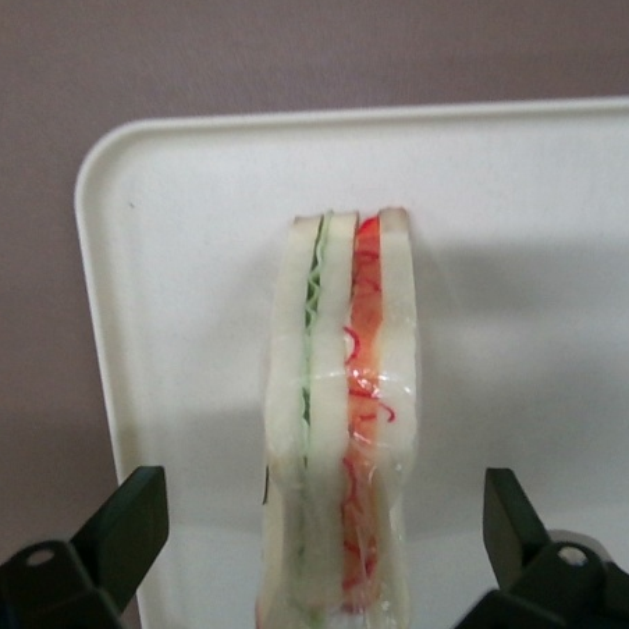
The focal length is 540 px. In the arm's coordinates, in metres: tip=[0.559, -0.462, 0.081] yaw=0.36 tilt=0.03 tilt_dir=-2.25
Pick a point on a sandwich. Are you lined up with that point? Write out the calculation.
Sandwich: at (343, 420)
Spot straight below the gripper: (329, 475)
Error right in the image ≈ 0.005 m
Error up in the image ≈ 0.019 m
Image right, in the arm's axes = (cos(yaw), sin(yaw)) = (cos(0.36), sin(0.36)) = (0.936, 0.352)
Image up, in the arm's axes = (-sin(yaw), cos(yaw)) = (-0.352, 0.936)
Move = error right · image right + error up · image up = 0.005 · (0.936, 0.352) + 0.019 · (-0.352, 0.936) = (-0.002, 0.020) m
New position = tip + move = (0.559, -0.462) + (-0.002, 0.020) = (0.557, -0.442) m
Length of the move = √((-0.002)² + 0.020²) = 0.02010 m
Lined up (within 0.02 m)? 0.02010 ≥ 0.02, so no
